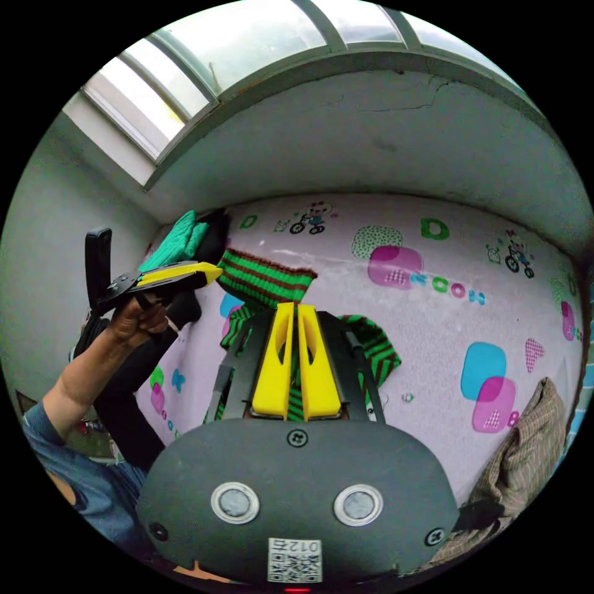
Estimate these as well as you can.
1. Can you estimate how far the point at (145,254) is from the point at (382,352), in inches? Just the number.
65.7
2. Does the point at (240,211) or the point at (382,352) sit farther from the camera?
point at (240,211)
3. How much greater is the camera distance to the point at (160,209) than to the point at (328,294), in inches? Just the number.
20.8
